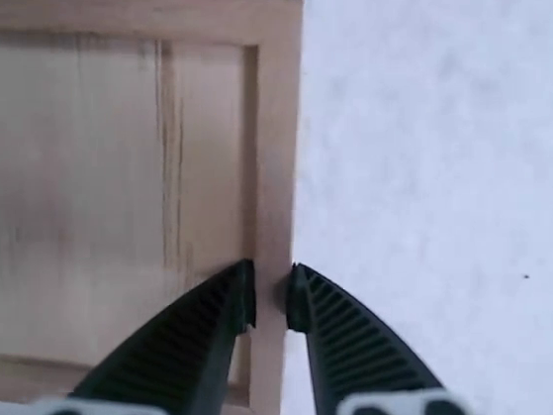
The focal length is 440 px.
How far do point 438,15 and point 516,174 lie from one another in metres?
0.05

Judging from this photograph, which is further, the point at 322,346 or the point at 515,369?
the point at 515,369

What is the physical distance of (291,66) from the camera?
0.12m

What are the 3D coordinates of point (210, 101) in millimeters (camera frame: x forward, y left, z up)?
(126, 19, 30)

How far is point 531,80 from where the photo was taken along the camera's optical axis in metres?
0.12

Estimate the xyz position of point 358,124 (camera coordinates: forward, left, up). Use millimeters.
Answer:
(129, -24, 24)

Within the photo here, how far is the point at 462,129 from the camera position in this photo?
0.13 metres

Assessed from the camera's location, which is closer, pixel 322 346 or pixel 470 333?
pixel 322 346

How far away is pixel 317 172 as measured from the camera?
5.39 inches

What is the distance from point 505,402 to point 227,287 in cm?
11.7

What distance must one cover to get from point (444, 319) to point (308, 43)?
0.324 ft

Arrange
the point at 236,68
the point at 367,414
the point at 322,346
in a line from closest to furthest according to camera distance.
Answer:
1. the point at 367,414
2. the point at 322,346
3. the point at 236,68

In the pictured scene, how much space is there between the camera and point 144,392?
0.08 meters

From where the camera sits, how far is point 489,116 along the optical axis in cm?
12.6

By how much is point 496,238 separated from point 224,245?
8.5cm

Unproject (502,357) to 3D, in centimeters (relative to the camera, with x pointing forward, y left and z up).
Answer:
(15.2, -7.8, -5.2)

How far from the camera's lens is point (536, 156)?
12.9 cm

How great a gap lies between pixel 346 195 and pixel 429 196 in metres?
0.03

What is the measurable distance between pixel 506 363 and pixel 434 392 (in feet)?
0.30

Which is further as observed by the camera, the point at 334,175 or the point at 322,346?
the point at 334,175

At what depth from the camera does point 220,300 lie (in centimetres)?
11.3

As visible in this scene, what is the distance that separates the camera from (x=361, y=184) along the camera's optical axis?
13.6 cm

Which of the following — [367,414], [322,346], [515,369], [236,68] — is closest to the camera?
[367,414]
